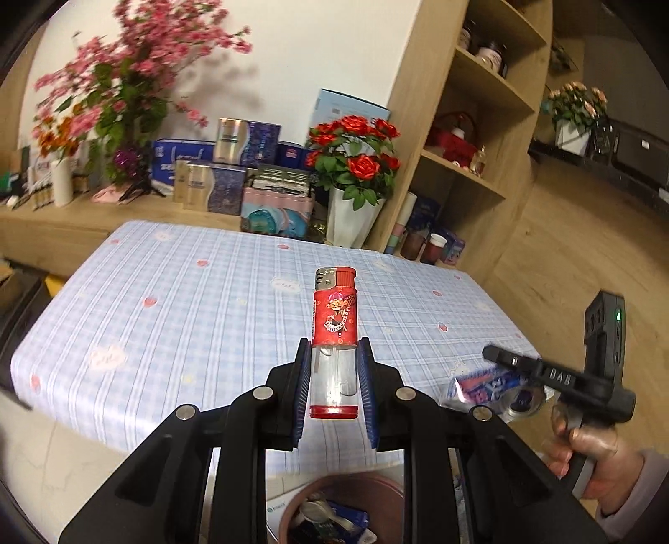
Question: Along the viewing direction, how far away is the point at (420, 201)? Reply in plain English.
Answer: 1030 mm from the camera.

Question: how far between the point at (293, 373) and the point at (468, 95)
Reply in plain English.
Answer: Estimated: 1242 mm.

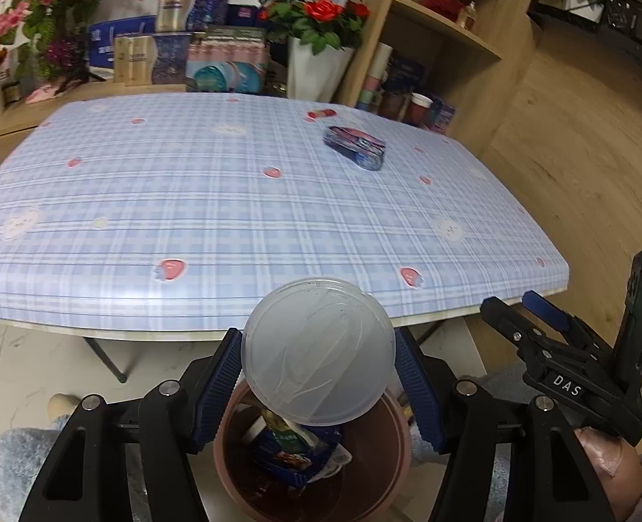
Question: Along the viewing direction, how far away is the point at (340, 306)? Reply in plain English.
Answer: 132 mm from the camera.

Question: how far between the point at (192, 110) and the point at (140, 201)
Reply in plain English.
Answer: Estimated: 309 mm.

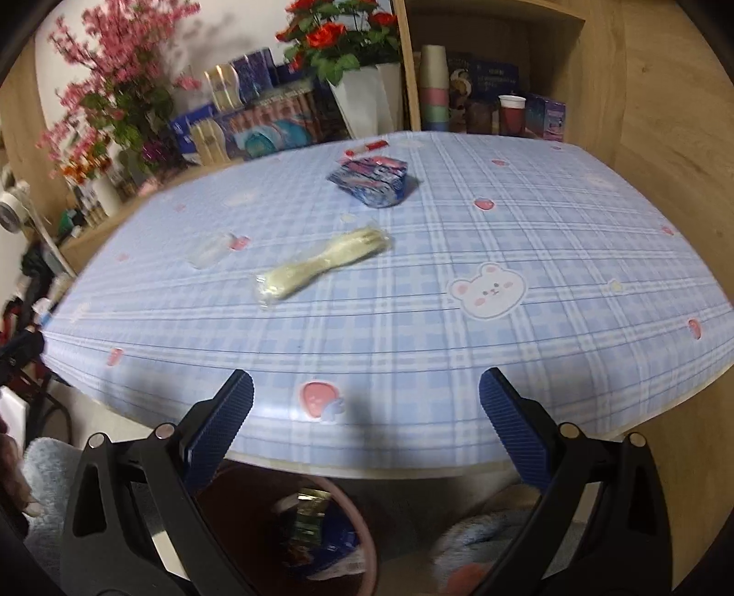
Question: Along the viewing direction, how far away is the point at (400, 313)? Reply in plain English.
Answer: 211 mm from the camera.

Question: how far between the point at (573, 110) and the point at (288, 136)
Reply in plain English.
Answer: Estimated: 718 mm.

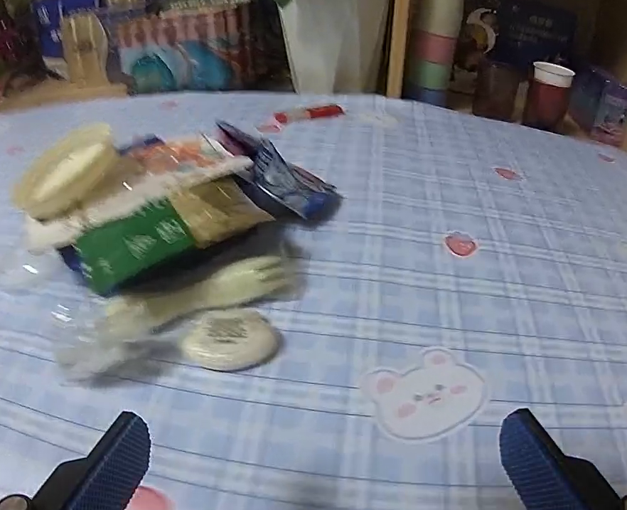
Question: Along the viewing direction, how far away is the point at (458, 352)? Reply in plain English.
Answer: 239 mm from the camera.

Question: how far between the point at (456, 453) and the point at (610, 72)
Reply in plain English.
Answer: Estimated: 809 mm.

